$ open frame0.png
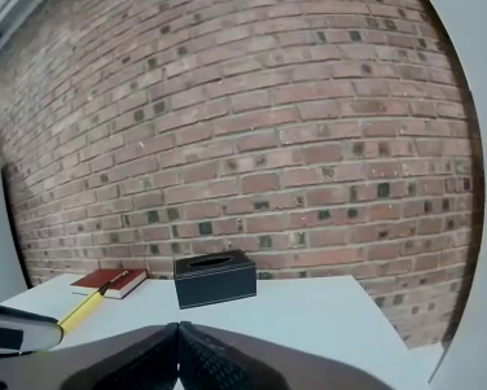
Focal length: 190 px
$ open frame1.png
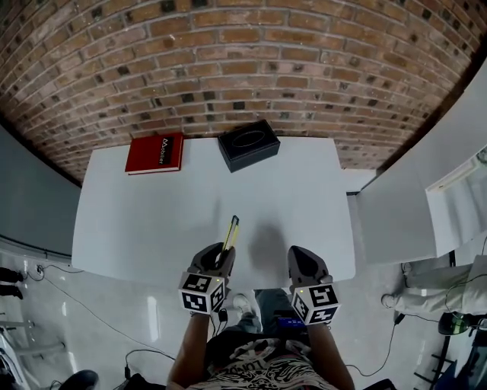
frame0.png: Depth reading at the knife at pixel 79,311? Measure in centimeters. 13.4 cm
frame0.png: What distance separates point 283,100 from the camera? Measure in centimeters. 54.7 cm
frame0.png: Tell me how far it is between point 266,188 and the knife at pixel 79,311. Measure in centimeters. 50.7 cm
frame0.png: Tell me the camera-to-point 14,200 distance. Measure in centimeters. 63.6 cm
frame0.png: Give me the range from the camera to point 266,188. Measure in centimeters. 56.4 cm
